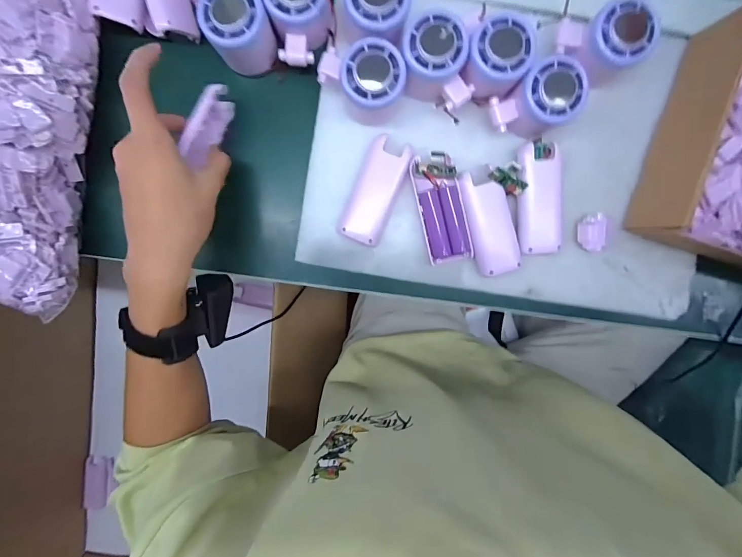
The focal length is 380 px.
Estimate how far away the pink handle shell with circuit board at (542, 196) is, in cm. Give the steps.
Endpoints: (539, 139), (539, 253)
True size ≈ 11.3 cm
Size in pixels = 253 - 139 = 114 px
Distance = focal length * true size / size in pixels = 380 * 11.3 / 114 = 37.7 cm
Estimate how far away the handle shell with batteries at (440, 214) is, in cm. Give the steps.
Endpoints: (431, 152), (452, 259)
True size ≈ 10.6 cm
Size in pixels = sqrt((452 - 431)^2 + (259 - 152)^2) = 109 px
Distance = focal length * true size / size in pixels = 380 * 10.6 / 109 = 37.0 cm
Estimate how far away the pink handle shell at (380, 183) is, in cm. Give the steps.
Endpoints: (386, 135), (344, 236)
True size ≈ 10.6 cm
Size in pixels = sqrt((386 - 344)^2 + (236 - 135)^2) = 109 px
Distance = focal length * true size / size in pixels = 380 * 10.6 / 109 = 37.0 cm
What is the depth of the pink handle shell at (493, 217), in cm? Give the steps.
Endpoints: (466, 172), (492, 276)
True size ≈ 10.6 cm
Size in pixels = sqrt((492 - 466)^2 + (276 - 172)^2) = 107 px
Distance = focal length * true size / size in pixels = 380 * 10.6 / 107 = 37.6 cm
